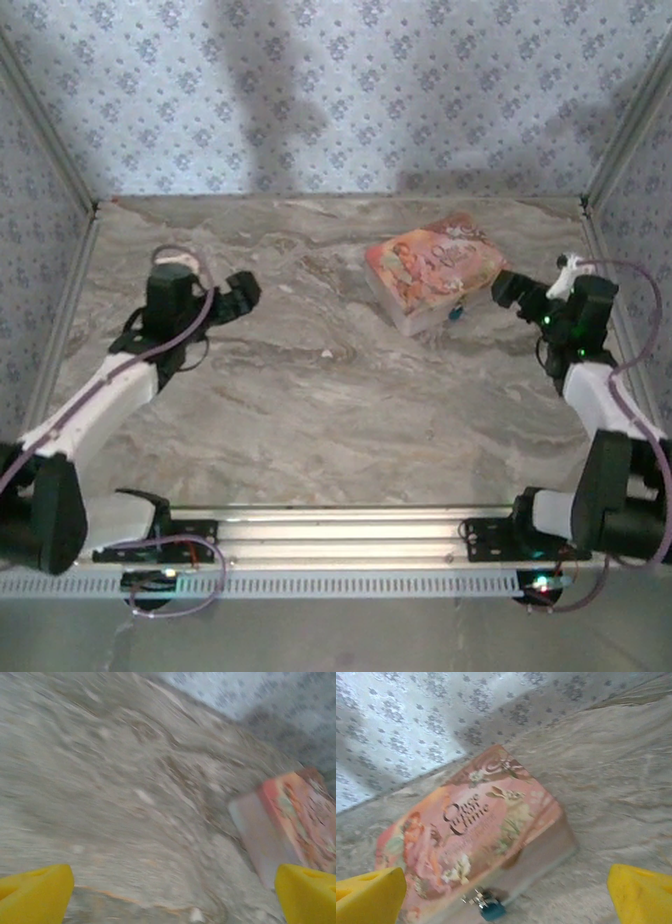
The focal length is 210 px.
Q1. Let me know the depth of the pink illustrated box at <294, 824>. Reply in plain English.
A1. 12.9 inches or so.

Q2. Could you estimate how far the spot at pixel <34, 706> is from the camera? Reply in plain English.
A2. Close to 10.4 inches.

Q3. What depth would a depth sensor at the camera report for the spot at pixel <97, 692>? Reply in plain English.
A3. That's 12.9 inches.

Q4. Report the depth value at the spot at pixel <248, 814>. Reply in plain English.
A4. Estimated at 14.1 inches.

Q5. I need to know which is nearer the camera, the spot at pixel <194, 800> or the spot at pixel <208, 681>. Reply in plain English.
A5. Pretty sure it's the spot at pixel <194, 800>.

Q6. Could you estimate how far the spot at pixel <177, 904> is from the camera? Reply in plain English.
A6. Estimated at 10.5 inches.

